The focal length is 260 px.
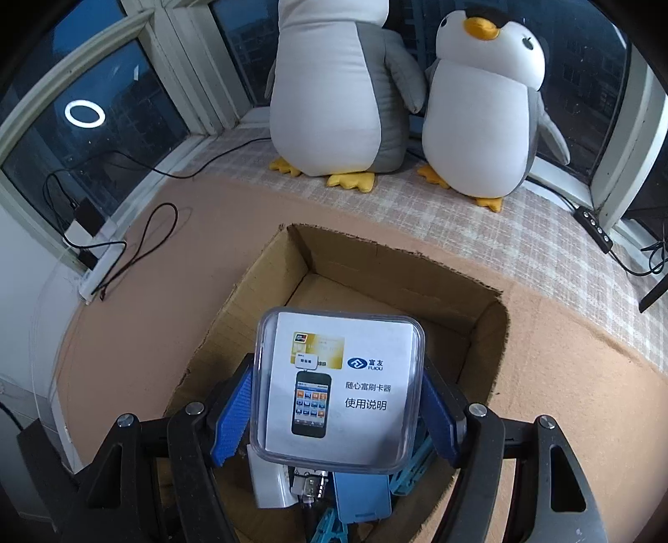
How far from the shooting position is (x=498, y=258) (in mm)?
211

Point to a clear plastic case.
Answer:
[339,386]

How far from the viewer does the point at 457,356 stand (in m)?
0.17

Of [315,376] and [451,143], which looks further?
[451,143]

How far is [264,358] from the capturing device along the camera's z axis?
99 millimetres

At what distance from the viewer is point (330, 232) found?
0.577 ft

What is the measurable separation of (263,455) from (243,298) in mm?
113

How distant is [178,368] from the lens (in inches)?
8.64

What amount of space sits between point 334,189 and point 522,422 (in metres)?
0.29

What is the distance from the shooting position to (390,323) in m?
0.10

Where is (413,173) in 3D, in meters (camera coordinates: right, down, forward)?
(0.095, -0.141, 0.281)

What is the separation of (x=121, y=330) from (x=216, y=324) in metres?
0.24

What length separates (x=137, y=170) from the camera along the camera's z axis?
1.260 ft

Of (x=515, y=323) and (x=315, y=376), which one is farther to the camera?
(x=515, y=323)

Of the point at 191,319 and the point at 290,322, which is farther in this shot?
the point at 191,319

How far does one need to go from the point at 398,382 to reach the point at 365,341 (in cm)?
2.1

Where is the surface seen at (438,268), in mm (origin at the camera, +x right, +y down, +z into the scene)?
(62, -13, 147)

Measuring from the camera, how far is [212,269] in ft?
0.88
